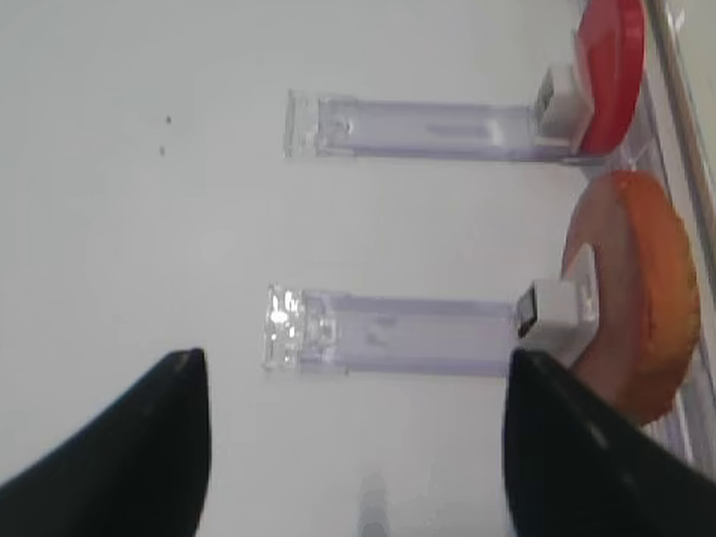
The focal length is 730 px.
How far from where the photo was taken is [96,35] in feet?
1.320

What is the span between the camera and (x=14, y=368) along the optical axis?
0.317 m

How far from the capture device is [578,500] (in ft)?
0.296

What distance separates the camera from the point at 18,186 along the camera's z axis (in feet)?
1.172

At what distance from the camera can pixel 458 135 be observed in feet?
1.229

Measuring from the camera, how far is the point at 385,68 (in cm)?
39.5

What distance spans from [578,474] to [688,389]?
257 millimetres

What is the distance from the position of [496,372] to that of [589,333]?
5.5 centimetres

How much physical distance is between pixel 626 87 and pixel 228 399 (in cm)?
21.3

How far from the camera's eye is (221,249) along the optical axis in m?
0.343

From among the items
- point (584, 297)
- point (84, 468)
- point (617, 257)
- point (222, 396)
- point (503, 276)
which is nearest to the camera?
point (84, 468)

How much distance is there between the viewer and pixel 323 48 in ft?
1.313

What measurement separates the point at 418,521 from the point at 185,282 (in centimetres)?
14.2

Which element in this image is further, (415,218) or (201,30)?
(201,30)

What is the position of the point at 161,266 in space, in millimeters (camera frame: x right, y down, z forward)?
(-90, -1, 339)

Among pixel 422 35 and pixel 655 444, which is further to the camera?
pixel 422 35

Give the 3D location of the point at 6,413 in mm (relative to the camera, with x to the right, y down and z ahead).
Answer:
(-144, 59, 309)

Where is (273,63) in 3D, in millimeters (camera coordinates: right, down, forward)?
(-46, -112, 395)

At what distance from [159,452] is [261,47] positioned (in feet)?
1.114

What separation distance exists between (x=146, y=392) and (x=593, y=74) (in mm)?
288

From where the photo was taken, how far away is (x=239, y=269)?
0.339 meters

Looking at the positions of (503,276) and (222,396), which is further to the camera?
(503,276)

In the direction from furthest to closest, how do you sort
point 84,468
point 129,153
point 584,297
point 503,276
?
point 129,153, point 503,276, point 584,297, point 84,468
